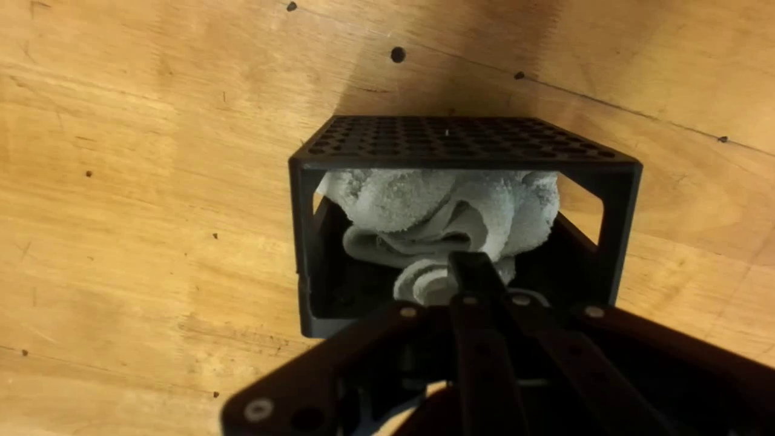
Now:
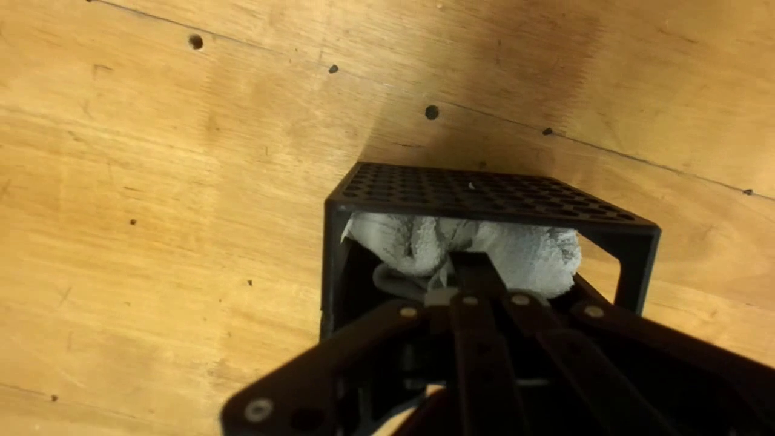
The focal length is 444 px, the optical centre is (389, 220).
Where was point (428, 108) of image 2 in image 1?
[394, 49]
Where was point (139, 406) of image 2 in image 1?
[111, 359]
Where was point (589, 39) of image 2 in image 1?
out of view
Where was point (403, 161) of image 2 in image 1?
[368, 108]
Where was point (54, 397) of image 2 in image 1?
[25, 352]
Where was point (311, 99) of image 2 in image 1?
[269, 40]
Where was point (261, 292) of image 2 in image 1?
[227, 246]
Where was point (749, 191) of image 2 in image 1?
[724, 138]
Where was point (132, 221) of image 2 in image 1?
[87, 173]
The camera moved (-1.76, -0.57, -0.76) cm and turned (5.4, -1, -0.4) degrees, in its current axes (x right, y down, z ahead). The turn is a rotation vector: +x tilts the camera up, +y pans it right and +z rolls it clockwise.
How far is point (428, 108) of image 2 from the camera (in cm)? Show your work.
In image 1: (394, 49)
Lens distortion: small
With the camera's turn undone = (394, 49) rotated by (-5.4, 1, 0.4) degrees = (402, 96)
Shift in x = 402 - 428 = -26 px
Pixels from centre = 402 - 389 = 13 px
Depth = (focal length * move right - pixels from centre * move ahead) / shift = (444 * (-1.76) - 13 * (-0.76)) / (-26) = (-781.44 - (-9.88)) / (-26) = -771.56 / (-26) = 29.7 cm
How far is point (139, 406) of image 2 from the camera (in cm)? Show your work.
In image 1: (111, 359)
Lens distortion: small
With the camera's turn undone = (111, 359) rotated by (-5.4, 1, 0.4) degrees = (111, 403)
Shift in x = 111 - 139 = -28 px
Pixels from centre = 111 - 389 = -278 px
Depth = (focal length * move right - pixels from centre * move ahead) / shift = (444 * (-1.76) - (-278) * (-0.76)) / (-28) = (-781.44 - 211.28) / (-28) = -992.72 / (-28) = 35.5 cm
